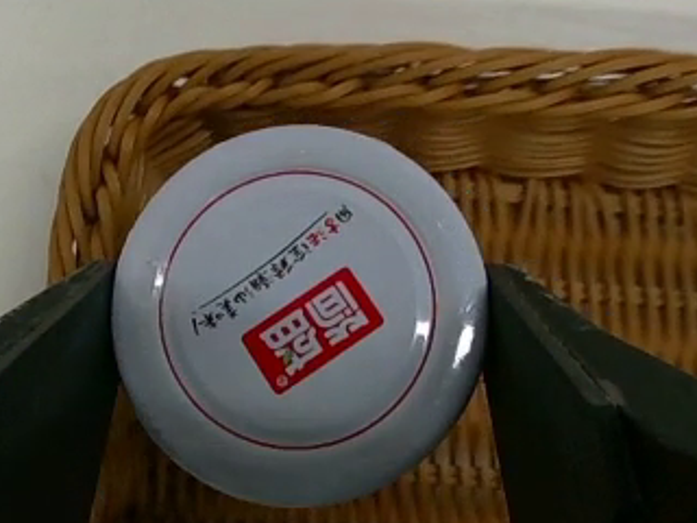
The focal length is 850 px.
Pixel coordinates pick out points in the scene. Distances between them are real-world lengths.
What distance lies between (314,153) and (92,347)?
49 millimetres

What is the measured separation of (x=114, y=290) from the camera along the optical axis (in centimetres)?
14.0

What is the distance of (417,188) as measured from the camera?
5.72 inches

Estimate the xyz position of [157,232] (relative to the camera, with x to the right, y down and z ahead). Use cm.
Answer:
(-3.2, -0.5, 14.2)

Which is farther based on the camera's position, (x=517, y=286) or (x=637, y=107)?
(x=637, y=107)

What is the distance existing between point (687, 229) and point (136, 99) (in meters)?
0.167

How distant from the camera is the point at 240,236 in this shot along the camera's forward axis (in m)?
0.142

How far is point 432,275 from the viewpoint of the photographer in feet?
0.461

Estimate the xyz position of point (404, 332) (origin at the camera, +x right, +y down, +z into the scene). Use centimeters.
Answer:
(0.9, 1.1, 13.9)

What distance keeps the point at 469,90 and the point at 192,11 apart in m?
0.105

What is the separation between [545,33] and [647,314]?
0.315 feet

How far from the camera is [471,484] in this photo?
0.804ft

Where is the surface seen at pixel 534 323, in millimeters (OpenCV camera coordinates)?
(24, 8, 113)

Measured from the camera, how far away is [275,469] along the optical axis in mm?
138

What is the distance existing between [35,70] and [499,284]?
0.189 meters

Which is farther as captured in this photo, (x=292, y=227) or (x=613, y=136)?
(x=613, y=136)

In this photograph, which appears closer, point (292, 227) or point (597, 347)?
point (597, 347)

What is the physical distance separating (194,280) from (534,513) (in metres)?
0.063

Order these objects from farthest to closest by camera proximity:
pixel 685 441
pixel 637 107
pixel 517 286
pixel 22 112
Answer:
pixel 22 112 → pixel 637 107 → pixel 517 286 → pixel 685 441

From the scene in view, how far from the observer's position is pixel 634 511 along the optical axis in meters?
0.077

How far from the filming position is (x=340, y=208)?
5.62 inches

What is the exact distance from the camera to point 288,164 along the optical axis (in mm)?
146

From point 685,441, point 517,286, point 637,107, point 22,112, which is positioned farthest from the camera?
point 22,112
